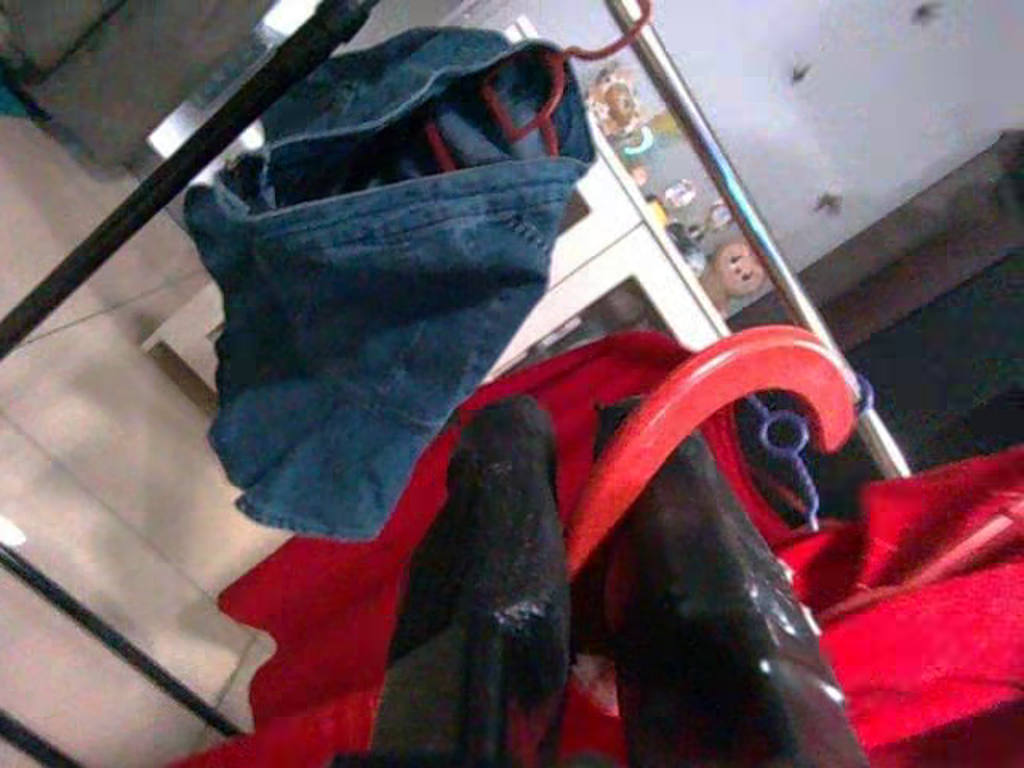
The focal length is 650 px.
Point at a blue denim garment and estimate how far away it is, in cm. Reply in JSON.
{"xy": [378, 279], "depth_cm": 45.1}
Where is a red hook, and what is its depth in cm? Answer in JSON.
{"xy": [788, 359], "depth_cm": 7.1}
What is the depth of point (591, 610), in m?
0.071
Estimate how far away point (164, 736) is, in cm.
80.2
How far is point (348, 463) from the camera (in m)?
0.507
